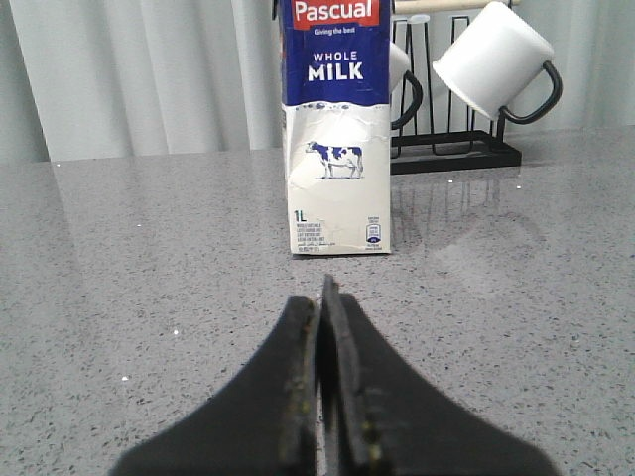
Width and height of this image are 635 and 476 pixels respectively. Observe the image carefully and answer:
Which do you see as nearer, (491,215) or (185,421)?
(185,421)

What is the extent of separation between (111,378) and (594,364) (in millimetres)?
242

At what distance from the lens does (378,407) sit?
6.6cm

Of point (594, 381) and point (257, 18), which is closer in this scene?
point (594, 381)

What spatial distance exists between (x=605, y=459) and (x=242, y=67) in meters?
0.606

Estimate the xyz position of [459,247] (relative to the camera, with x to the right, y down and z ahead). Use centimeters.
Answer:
(10.7, 2.2, 37.0)

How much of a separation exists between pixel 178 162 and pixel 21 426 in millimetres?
478

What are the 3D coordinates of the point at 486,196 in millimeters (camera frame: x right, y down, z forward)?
(160, -20, 467)

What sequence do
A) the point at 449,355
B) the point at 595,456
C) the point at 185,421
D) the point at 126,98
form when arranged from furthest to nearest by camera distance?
the point at 126,98 → the point at 449,355 → the point at 595,456 → the point at 185,421

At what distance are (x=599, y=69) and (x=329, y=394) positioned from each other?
74.1 centimetres

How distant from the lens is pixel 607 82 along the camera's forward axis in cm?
69.4

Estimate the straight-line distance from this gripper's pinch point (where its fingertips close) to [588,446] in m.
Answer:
0.147

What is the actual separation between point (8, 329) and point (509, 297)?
0.307 metres

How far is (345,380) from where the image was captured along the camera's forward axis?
76 millimetres

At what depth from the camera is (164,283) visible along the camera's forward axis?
13.62 inches

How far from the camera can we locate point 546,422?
209mm

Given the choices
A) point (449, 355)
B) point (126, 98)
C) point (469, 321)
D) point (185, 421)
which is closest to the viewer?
point (185, 421)

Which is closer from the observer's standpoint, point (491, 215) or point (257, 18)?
point (491, 215)

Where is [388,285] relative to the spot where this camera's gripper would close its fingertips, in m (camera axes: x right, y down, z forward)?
(0.047, 0.011, 0.207)

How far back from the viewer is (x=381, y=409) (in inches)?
2.58

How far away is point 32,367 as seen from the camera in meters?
0.266

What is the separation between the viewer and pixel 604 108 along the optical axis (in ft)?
2.317

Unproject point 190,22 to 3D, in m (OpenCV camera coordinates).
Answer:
(-0.168, -0.259, 0.652)

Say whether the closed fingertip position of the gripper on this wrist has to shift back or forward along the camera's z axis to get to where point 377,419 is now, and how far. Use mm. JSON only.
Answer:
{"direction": "back", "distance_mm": 54}

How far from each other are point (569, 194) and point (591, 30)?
13.39 inches

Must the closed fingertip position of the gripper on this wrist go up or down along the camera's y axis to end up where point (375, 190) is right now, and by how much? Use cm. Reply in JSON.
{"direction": "up", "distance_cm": 5.2}

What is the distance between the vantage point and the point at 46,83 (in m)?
0.671
